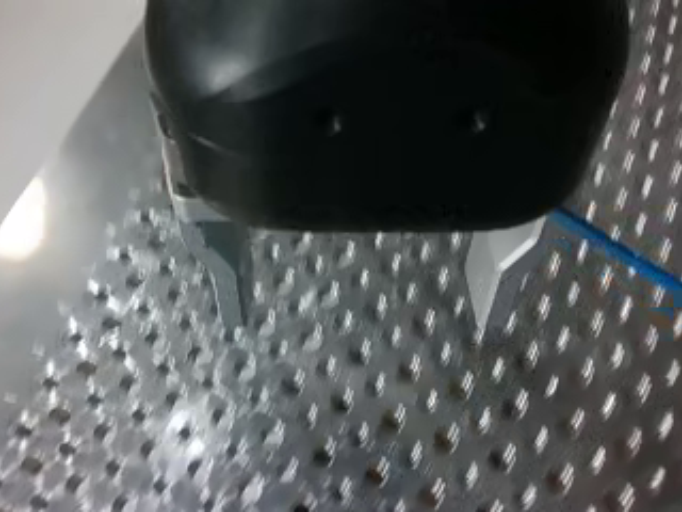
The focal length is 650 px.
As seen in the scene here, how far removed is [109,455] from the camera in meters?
0.240

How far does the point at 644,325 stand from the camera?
0.258 metres

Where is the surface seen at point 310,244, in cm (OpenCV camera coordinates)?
(-1.3, -0.5, 28.1)

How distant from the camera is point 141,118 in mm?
321

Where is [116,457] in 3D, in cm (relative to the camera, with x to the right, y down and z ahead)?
(-8.5, 7.6, 23.9)

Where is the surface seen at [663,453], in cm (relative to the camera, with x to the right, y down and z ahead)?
(11.5, 7.0, 23.5)

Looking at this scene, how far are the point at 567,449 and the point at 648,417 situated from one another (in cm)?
3.3

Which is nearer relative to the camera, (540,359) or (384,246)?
(540,359)

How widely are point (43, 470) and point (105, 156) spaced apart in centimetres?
14.7

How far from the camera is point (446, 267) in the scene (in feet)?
0.895

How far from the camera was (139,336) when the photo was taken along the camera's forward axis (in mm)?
263

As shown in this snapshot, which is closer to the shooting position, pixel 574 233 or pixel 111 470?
pixel 111 470

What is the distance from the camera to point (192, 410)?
24.7cm

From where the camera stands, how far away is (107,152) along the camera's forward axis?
311mm

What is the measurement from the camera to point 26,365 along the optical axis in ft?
0.848

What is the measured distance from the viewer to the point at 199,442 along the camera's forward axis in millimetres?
241

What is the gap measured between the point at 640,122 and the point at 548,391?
13.8 cm

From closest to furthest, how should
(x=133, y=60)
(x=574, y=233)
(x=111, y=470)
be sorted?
(x=111, y=470) < (x=574, y=233) < (x=133, y=60)

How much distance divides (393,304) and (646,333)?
0.098 m

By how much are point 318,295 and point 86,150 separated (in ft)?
0.459

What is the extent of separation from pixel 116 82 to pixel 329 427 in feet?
0.697

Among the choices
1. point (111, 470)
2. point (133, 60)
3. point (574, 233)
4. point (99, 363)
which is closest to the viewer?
point (111, 470)

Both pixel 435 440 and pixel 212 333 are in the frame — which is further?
pixel 212 333
